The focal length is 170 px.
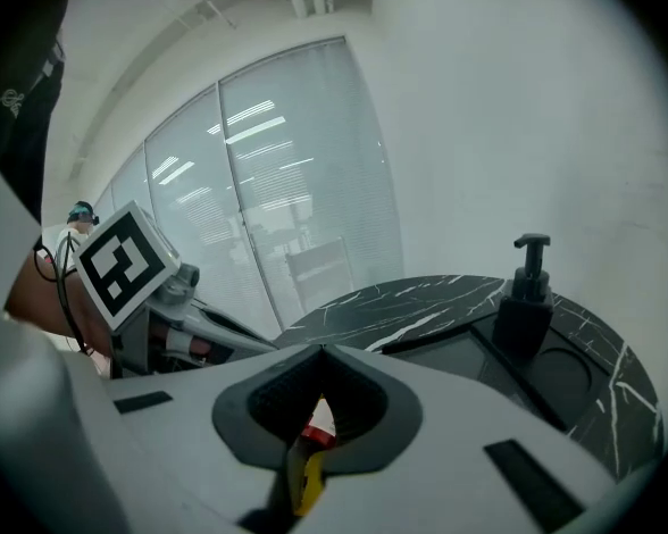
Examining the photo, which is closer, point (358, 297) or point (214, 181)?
point (358, 297)

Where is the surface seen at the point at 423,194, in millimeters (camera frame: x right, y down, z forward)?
(579, -460, 989)

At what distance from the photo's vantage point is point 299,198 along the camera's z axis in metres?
1.121

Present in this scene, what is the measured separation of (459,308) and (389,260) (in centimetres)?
87.0

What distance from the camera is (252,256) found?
1289mm

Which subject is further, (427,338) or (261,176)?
(261,176)

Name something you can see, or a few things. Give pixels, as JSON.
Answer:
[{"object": "dispenser", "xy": [524, 295]}, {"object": "bottle", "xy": [317, 425]}]

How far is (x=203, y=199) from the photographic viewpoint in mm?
1163

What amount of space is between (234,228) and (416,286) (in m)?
1.325

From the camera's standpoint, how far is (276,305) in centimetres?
141.9

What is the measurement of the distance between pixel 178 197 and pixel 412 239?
2.015m

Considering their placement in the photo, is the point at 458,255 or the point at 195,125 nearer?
the point at 458,255

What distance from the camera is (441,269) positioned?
979 millimetres

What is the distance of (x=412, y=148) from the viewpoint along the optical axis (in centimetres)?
90.9

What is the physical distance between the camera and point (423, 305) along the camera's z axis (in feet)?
1.367

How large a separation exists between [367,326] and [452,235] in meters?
0.817

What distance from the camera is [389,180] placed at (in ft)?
3.413

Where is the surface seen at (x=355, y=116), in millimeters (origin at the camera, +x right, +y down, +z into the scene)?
(152, -1008, 917)
